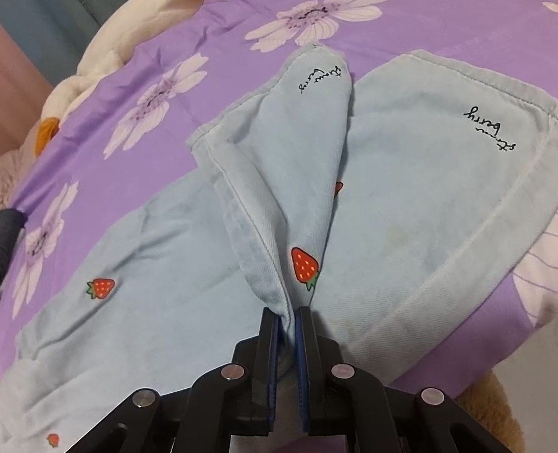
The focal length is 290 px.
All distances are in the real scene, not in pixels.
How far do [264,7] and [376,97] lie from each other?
50.5 cm

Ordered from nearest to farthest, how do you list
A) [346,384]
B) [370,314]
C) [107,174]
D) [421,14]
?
[346,384], [370,314], [421,14], [107,174]

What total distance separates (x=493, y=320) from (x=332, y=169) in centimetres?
10.3

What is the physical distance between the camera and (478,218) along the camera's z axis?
108 millimetres

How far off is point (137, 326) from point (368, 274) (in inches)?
5.03

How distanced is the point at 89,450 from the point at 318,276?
0.11 metres

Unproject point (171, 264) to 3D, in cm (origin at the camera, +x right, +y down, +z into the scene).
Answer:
(-6.3, 2.2, 16.3)

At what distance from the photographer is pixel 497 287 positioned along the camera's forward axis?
0.10 metres

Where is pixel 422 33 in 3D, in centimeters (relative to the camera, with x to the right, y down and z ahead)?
(13.6, -18.9, 21.1)

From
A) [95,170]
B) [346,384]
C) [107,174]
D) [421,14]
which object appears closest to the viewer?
[346,384]

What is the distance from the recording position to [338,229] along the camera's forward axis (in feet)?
0.43

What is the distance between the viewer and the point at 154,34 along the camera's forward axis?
0.61 metres

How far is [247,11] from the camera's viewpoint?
49.6 centimetres

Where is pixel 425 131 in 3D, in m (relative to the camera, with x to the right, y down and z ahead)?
(0.081, -0.054, 0.143)

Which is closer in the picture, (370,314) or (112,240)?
(370,314)

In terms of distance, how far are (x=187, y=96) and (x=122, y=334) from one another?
0.32m

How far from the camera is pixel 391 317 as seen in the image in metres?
0.10

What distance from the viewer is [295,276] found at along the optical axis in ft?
0.39

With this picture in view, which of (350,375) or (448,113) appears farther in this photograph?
(448,113)

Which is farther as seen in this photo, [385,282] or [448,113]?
[448,113]

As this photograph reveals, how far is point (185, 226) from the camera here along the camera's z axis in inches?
6.78

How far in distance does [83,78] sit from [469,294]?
101.8cm

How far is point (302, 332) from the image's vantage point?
0.09m
